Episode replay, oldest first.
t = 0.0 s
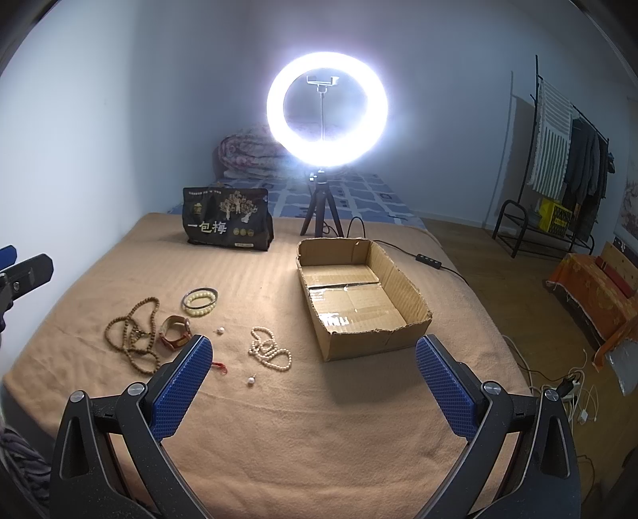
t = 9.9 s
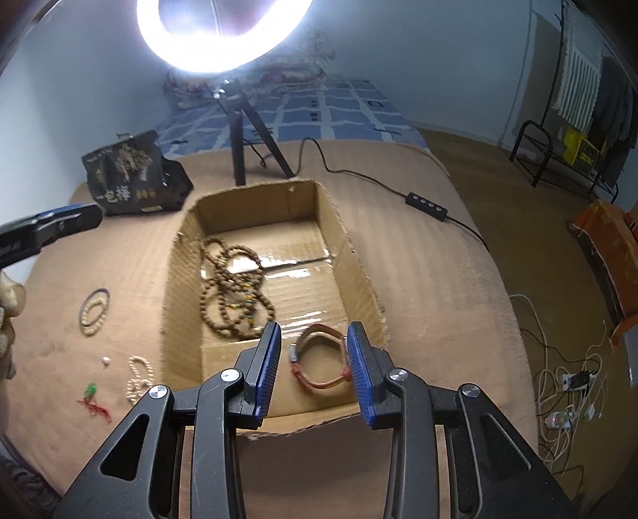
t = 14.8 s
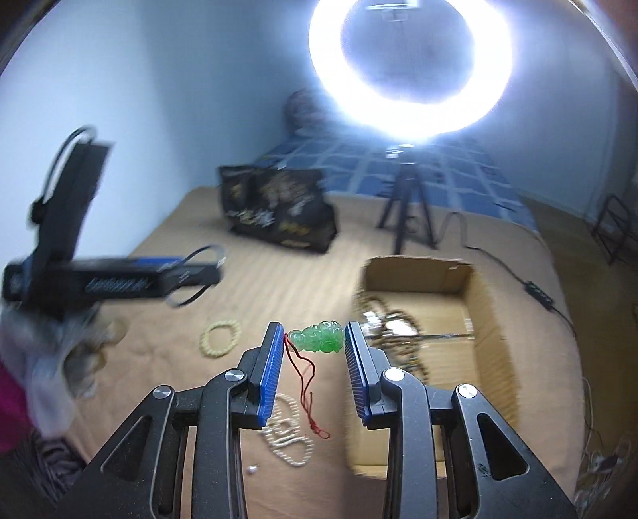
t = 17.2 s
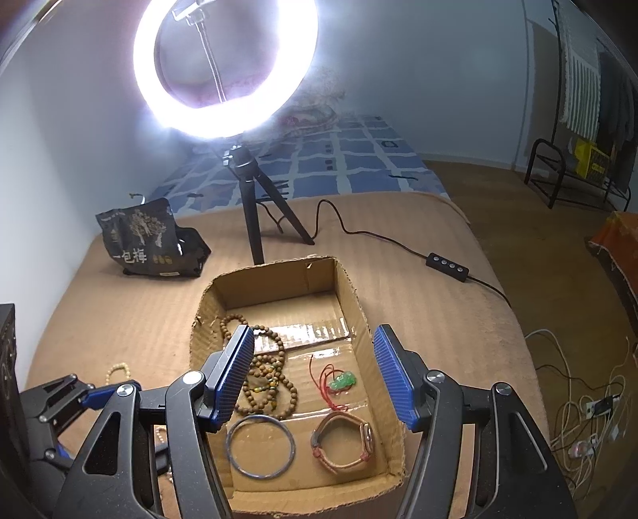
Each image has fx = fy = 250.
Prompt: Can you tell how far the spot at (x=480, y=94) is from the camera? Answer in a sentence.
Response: The depth is 100.8 cm.

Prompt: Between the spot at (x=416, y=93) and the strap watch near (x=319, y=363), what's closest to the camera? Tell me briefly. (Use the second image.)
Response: Looks like the strap watch near (x=319, y=363).

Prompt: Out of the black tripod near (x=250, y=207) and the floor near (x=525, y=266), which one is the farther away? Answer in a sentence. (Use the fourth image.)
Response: The floor is deeper.

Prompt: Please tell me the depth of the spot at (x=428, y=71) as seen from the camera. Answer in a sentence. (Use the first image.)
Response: The depth is 120.3 cm.

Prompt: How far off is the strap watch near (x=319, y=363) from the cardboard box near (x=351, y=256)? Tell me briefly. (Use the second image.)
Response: ~10.2 cm

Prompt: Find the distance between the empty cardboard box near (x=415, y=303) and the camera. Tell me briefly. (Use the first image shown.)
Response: 37.0 cm from the camera.

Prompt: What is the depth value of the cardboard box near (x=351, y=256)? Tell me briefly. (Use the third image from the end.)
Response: Maybe 22.3 cm.

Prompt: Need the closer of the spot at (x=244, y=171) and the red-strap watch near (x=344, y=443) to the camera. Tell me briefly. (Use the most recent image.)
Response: The red-strap watch near (x=344, y=443), it seems.

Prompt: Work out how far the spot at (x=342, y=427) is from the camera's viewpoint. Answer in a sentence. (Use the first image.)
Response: It's 24.1 cm away.

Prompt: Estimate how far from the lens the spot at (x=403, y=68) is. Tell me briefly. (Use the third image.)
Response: Depth: 21.8 cm.

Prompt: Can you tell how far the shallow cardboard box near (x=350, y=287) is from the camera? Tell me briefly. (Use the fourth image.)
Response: Maybe 25.5 cm.

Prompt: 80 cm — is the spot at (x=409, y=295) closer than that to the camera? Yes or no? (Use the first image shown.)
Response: yes

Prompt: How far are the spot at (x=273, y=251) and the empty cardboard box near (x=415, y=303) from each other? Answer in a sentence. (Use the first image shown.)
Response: It comes to 33.7 cm.

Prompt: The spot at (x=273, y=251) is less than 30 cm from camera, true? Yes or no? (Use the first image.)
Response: no

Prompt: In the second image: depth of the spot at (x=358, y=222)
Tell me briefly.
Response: About 32.8 cm from the camera.

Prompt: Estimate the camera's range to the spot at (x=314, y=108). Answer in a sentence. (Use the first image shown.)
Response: I'd say 138.6 cm.

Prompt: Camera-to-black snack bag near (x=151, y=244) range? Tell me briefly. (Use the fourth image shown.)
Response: Roughly 35.2 cm from the viewpoint.

